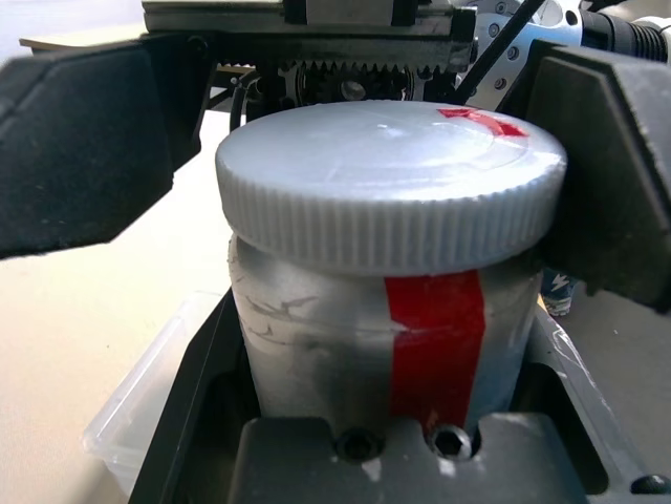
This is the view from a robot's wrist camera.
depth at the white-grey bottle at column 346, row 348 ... 0.067 m
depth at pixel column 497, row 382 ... 0.075 m
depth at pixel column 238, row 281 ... 0.075 m
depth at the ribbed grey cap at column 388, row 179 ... 0.061 m
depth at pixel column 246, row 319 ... 0.077 m
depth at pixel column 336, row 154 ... 0.069 m
